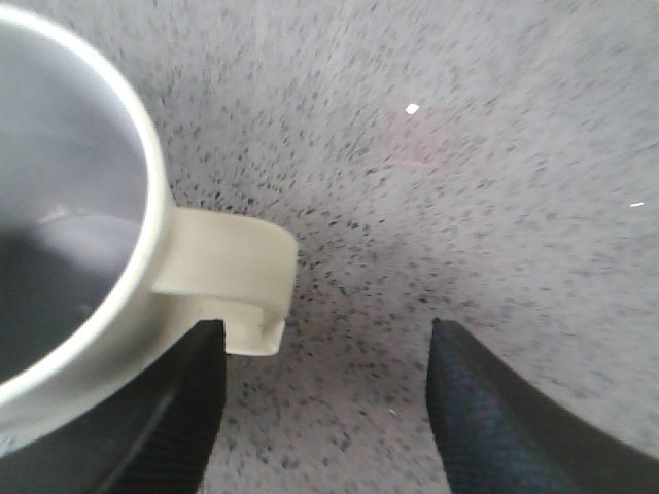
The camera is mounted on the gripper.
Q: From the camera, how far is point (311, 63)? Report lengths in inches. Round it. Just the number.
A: 9
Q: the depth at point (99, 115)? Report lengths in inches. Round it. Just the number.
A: 5
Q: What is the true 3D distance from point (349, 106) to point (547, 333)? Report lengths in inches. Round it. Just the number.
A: 5
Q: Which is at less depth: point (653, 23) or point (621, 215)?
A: point (621, 215)
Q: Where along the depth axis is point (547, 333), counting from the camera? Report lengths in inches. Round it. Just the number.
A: 8
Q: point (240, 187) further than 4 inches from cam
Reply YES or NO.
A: YES
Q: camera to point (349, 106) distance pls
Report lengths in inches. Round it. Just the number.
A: 9
